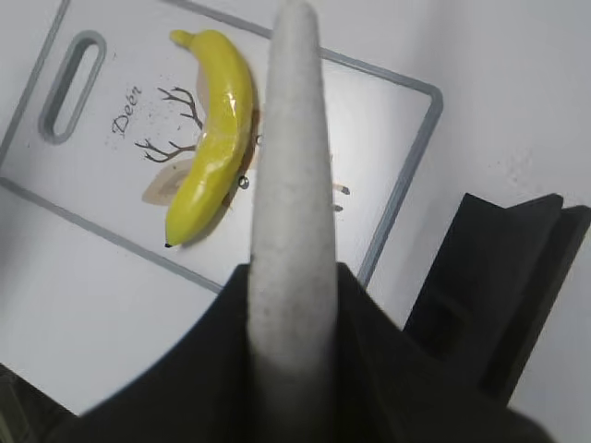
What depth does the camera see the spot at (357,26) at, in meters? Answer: 0.371 meters.
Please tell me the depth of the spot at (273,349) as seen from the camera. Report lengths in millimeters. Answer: 85 millimeters.
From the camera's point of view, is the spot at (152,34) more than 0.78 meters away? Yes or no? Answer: No.
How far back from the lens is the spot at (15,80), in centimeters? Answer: 44.2 centimeters.
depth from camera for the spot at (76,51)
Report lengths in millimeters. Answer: 425 millimeters.
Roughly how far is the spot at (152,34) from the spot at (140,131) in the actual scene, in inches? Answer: 3.4 inches.
